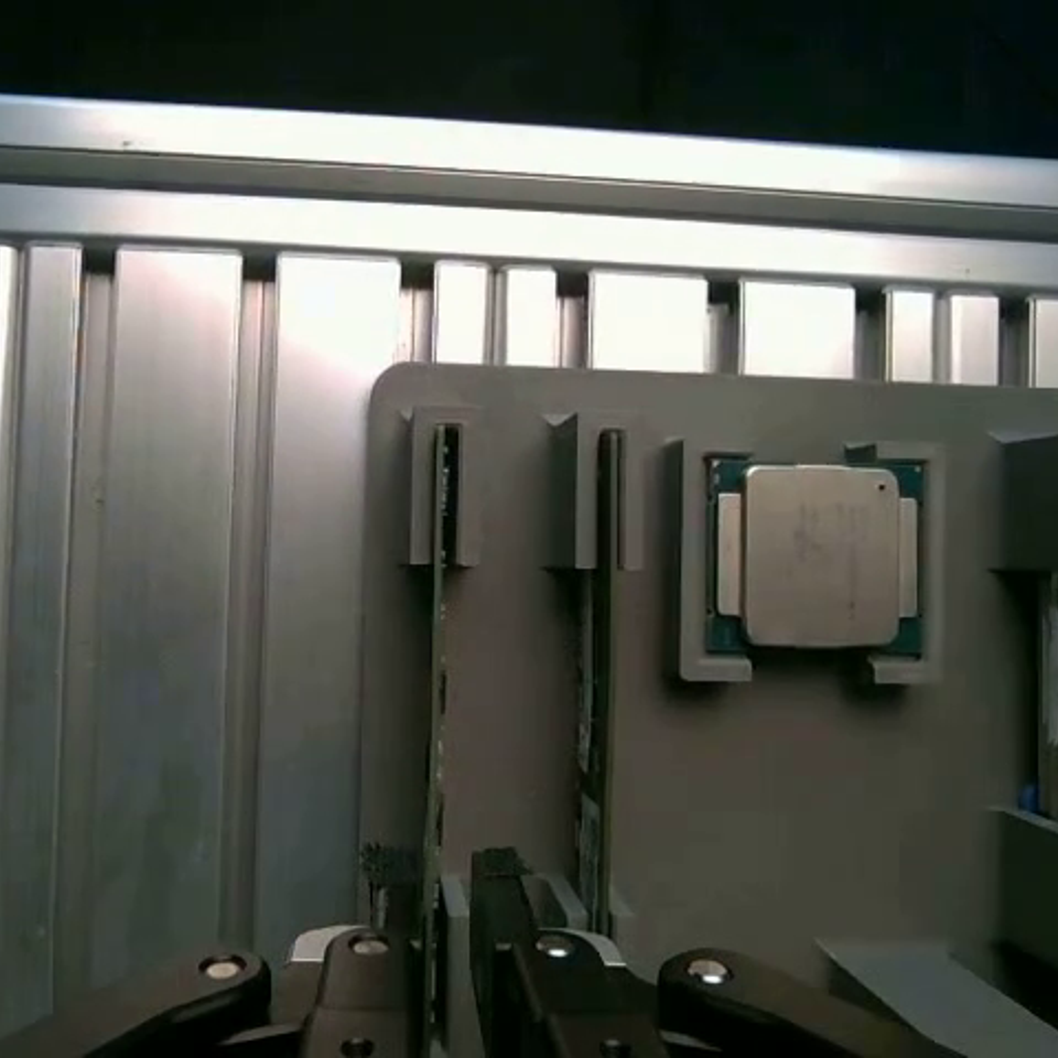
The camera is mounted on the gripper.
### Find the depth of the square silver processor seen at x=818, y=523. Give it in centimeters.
20.1 cm from the camera.

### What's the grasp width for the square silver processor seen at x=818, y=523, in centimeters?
My estimate is 3.7 cm.

